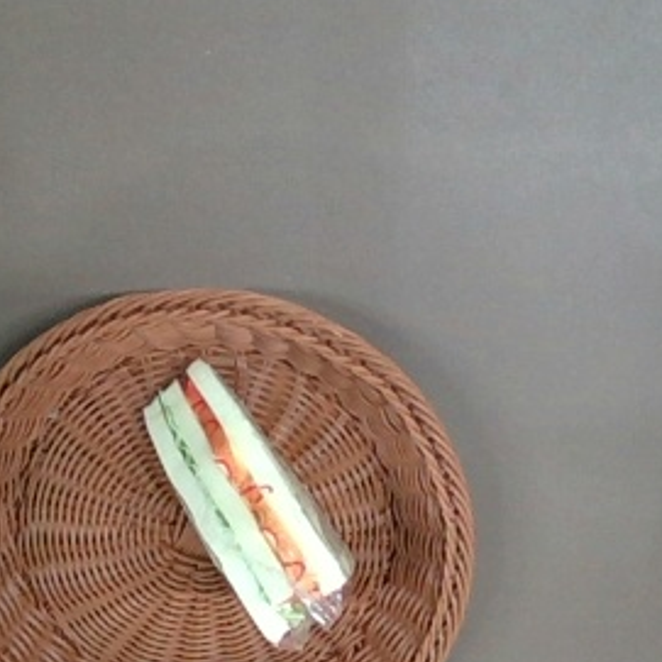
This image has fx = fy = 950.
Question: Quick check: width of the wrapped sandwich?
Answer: 5.4 cm

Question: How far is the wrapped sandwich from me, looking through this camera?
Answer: 45.4 cm

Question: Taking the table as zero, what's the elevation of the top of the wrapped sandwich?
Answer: 13.6 cm

